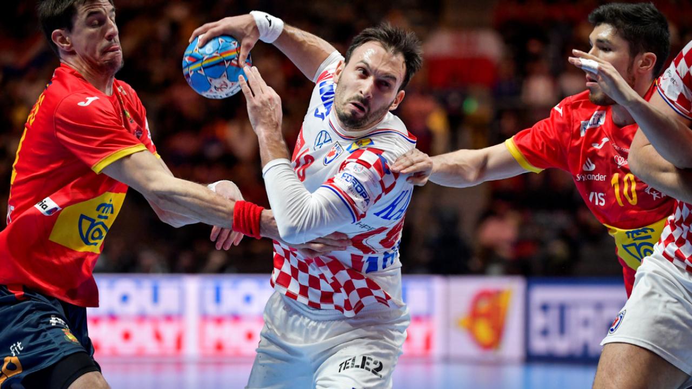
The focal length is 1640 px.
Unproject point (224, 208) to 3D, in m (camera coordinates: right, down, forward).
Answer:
(-0.58, 0.07, 7.78)

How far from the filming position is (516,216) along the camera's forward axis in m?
23.4

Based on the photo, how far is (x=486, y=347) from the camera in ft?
67.8

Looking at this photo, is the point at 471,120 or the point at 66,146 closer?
the point at 66,146

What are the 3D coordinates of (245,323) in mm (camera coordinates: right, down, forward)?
(-1270, 1631, 20594)

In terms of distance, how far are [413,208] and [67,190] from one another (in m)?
17.5

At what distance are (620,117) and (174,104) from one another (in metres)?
18.0

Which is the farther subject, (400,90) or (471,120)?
(471,120)

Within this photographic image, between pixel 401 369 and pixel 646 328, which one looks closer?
pixel 646 328

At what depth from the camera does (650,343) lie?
24.4ft

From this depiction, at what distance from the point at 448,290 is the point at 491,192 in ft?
15.2

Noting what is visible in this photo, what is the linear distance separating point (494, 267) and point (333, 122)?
13.5m

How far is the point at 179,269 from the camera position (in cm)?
2236

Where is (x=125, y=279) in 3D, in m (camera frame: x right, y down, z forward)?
(-2.79, 1.08, 20.69)

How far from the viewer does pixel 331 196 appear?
7.55 m

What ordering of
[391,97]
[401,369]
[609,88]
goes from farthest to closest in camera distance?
[401,369]
[391,97]
[609,88]

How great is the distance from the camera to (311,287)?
850 centimetres

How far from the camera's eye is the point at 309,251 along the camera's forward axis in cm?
780

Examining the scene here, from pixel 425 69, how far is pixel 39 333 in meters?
20.7

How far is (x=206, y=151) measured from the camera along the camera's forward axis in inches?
987

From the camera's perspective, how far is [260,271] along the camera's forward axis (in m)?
22.3

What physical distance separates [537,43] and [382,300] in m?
19.6

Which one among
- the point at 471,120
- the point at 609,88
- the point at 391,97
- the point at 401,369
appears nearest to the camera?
the point at 609,88
